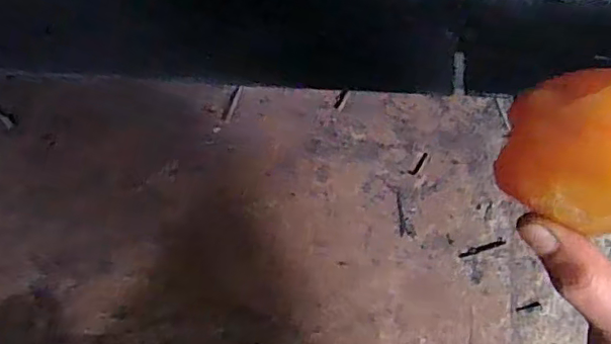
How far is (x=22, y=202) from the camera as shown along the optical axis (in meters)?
0.584

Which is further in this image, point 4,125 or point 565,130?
point 4,125

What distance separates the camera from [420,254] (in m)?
0.568

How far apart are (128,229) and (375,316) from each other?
0.843 feet

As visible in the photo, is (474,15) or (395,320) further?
(395,320)

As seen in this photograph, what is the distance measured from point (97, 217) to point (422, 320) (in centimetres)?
33.4

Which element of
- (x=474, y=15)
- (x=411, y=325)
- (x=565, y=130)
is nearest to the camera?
(x=565, y=130)

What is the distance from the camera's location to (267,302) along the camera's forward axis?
0.571 meters

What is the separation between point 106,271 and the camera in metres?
0.577

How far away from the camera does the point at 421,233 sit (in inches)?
22.50

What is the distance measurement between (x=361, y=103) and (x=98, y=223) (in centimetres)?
28.2

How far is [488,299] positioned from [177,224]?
0.320 m

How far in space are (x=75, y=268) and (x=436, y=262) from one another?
35.3 cm

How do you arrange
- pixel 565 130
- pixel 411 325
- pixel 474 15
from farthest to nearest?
pixel 411 325, pixel 474 15, pixel 565 130

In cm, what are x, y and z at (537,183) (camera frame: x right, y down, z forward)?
(7.9, 0.4, 18.8)

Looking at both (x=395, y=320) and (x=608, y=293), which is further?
(x=395, y=320)

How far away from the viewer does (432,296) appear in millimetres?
561

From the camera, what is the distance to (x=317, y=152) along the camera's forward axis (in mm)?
582

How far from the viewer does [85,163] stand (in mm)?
578

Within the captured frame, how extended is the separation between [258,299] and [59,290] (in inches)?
7.45

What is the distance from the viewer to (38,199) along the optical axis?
583 mm

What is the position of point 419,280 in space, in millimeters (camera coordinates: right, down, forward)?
(115, 110, 563)

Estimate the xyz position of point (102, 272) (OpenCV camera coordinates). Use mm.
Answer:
(-194, 99, 577)
